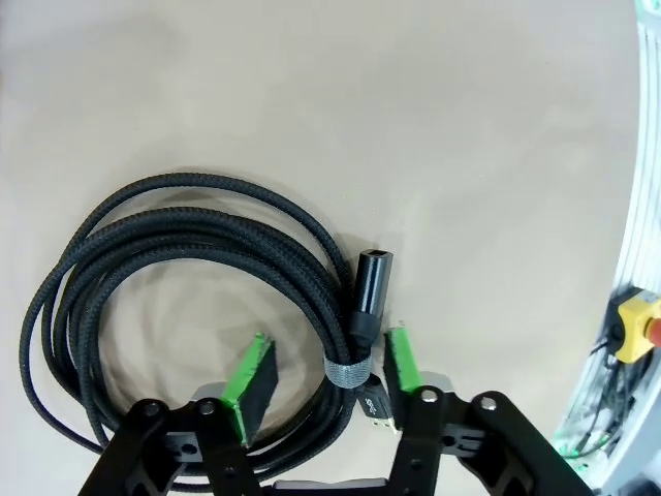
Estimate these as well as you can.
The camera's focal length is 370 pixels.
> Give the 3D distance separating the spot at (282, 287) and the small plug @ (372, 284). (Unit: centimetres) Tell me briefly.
Straight line: 3.1cm.
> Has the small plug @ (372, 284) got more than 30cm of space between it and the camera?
No.
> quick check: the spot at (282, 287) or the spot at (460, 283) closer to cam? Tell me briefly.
The spot at (282, 287), by the look of it.
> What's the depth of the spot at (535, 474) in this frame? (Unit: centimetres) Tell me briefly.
Close to 7.0cm.
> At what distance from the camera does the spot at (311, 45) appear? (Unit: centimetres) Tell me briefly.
Estimated at 11.5cm.
